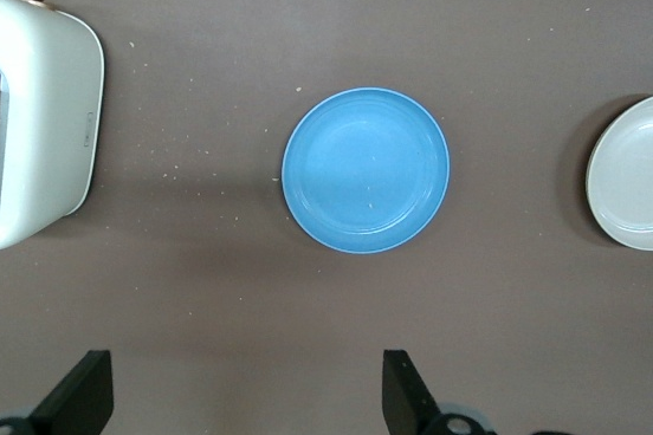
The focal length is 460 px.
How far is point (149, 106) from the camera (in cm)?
53.5
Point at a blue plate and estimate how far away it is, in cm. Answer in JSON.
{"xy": [366, 169], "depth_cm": 55.3}
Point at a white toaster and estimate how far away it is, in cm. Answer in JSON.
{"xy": [51, 110], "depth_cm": 40.2}
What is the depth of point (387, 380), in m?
0.144
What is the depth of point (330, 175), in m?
0.552
